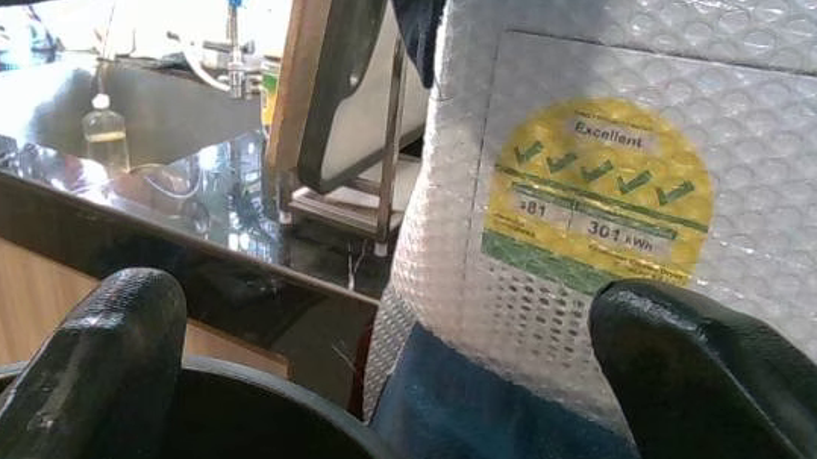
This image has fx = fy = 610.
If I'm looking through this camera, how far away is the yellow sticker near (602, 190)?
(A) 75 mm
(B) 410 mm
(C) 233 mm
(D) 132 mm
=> C
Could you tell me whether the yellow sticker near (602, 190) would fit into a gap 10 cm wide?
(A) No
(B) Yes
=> B
